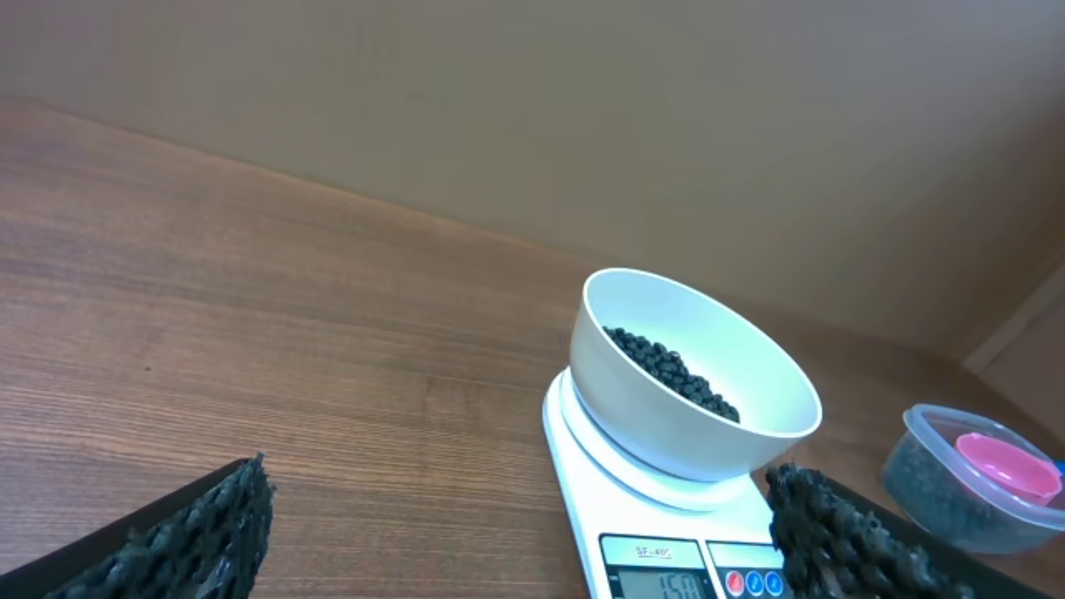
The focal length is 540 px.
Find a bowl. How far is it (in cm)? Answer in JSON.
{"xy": [704, 448], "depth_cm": 28.6}
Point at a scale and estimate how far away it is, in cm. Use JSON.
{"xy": [671, 533], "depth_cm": 30.7}
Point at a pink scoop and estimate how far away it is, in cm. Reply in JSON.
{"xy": [1022, 473], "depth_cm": 48.3}
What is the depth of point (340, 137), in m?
0.552
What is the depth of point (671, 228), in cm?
68.3
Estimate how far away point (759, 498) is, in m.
0.366
